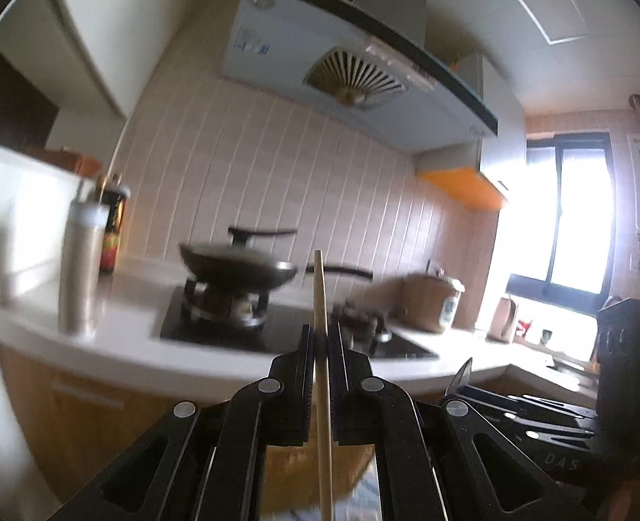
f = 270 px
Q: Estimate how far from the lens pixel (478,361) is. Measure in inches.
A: 29.1 in.
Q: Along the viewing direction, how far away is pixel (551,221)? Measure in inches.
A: Maybe 47.5 in.
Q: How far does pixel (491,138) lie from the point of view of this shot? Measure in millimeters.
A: Maybe 919 mm.
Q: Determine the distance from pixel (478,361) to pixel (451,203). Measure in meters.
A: Roughly 0.910 m.
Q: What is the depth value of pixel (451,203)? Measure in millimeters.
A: Approximately 1349 mm.
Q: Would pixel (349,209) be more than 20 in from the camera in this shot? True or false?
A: true
